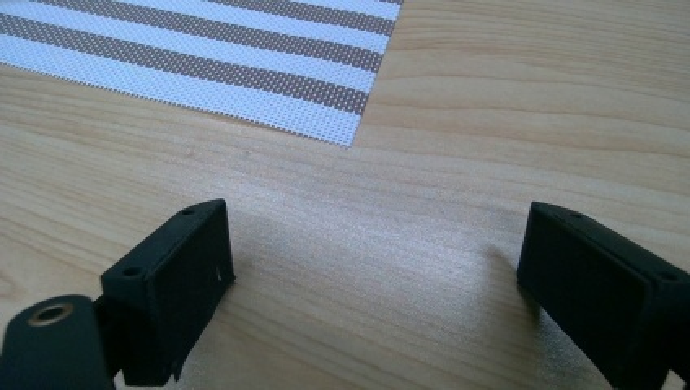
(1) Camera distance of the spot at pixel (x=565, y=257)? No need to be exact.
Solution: 0.07 m
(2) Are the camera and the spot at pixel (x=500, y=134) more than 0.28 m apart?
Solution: No
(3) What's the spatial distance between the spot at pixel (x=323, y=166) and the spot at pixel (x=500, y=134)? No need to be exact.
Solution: 0.06 m
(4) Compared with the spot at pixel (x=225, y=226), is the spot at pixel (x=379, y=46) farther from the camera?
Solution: Yes
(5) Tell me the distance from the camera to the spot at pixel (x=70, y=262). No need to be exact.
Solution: 0.10 m
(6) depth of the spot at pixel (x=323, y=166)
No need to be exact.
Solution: 0.12 m
